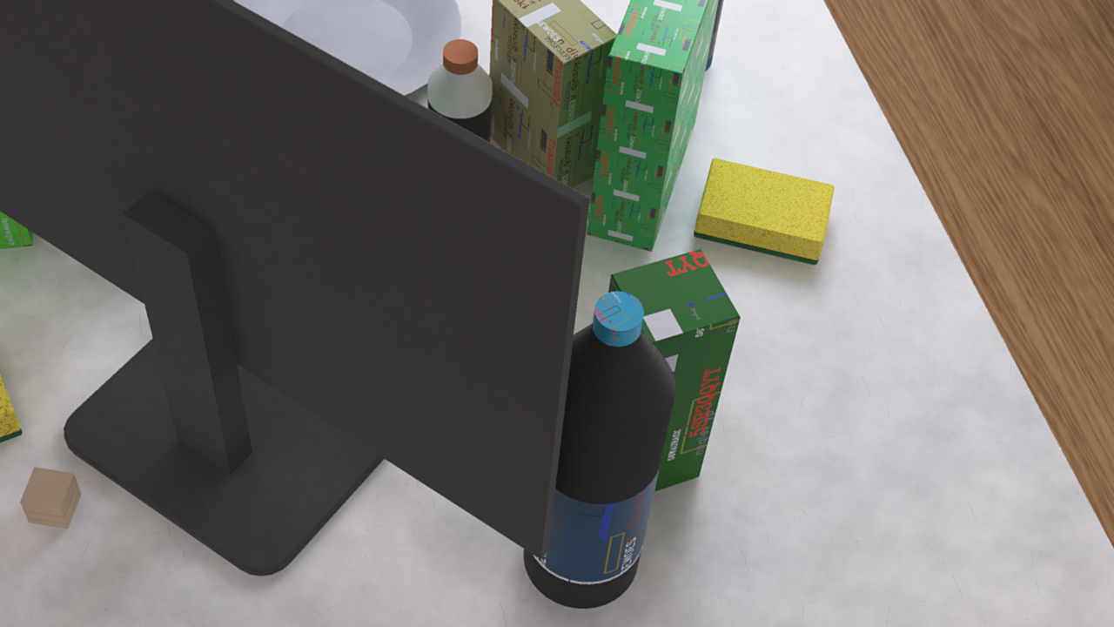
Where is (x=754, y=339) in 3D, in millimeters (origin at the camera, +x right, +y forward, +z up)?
(168, 1336, -22)

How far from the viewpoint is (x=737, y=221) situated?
137.3 cm

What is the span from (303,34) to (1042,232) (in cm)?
152.0

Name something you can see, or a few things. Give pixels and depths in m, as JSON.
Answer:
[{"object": "box", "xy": [647, 116], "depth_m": 1.258}, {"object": "bottle", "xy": [606, 458], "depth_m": 1.006}]

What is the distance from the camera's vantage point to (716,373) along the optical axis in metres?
1.129

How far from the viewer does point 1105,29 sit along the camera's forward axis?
292.1 cm

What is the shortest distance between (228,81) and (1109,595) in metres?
0.772

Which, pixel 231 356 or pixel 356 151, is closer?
pixel 356 151

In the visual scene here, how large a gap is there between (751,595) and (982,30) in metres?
1.963

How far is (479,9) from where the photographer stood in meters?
1.559

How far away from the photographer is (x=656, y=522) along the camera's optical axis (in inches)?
48.19

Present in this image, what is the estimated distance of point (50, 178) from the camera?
111.1cm

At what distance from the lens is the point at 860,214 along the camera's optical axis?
56.22 inches

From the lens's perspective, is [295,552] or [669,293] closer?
[669,293]

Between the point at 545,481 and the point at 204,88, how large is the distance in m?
0.312

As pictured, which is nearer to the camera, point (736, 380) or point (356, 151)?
point (356, 151)

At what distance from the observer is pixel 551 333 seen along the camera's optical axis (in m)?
0.860

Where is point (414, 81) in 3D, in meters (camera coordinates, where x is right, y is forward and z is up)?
(-0.132, 1.467, 0.216)
